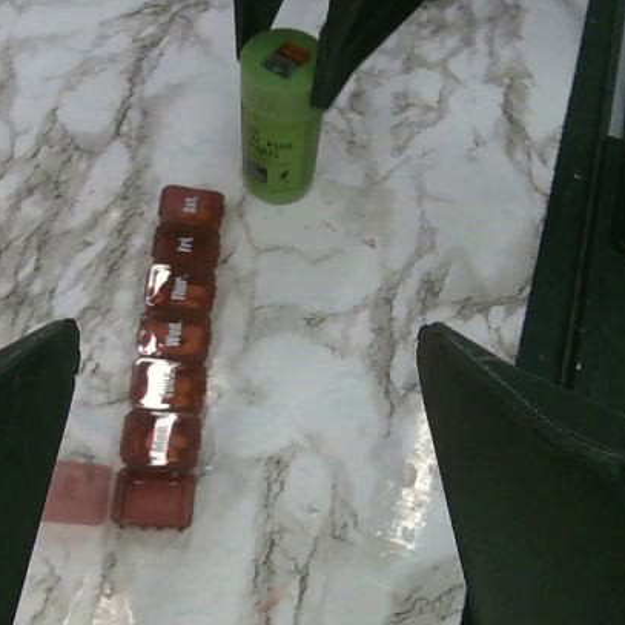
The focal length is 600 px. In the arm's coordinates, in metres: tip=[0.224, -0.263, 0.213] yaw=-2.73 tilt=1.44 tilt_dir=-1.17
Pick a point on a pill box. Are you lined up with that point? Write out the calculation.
Pill box: pixel (171, 333)
Where the gripper would land, going straight down: (234, 498)
Error right in the picture ≈ -0.037 m
Error up in the picture ≈ 0.080 m
Picture right, in the arm's axes = (cos(yaw), sin(yaw)) = (cos(-2.73), sin(-2.73)) = (-0.916, -0.400)
Picture up, in the arm's axes = (-sin(yaw), cos(yaw)) = (0.400, -0.916)
Move = error right × picture right + error up × picture up = -0.037 × (-0.916, -0.400) + 0.080 × (0.400, -0.916) = (0.066, -0.058) m
New position = tip + move = (0.224, -0.263) + (0.066, -0.058) = (0.290, -0.321) m
Length of the move = √(0.066² + (-0.058)²) = 0.088 m
Lined up (within 0.02 m)? 0.088 ≥ 0.02, so no
